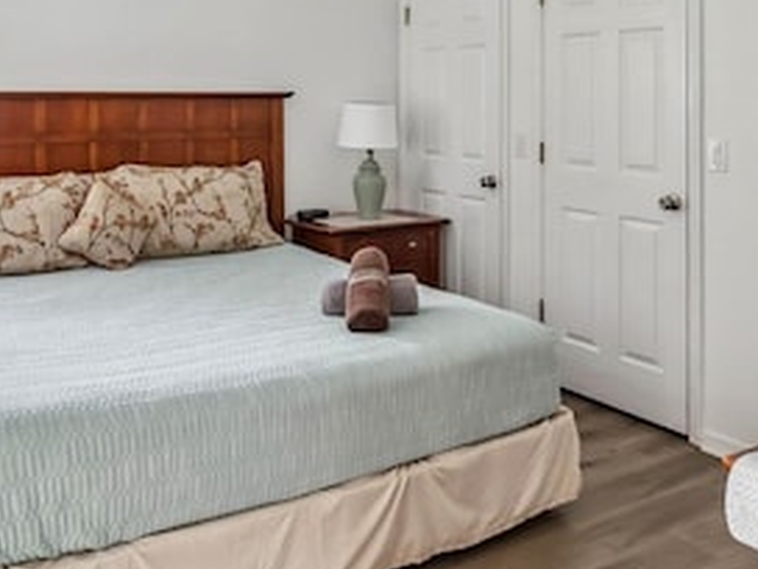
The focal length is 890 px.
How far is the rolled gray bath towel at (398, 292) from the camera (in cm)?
274.6
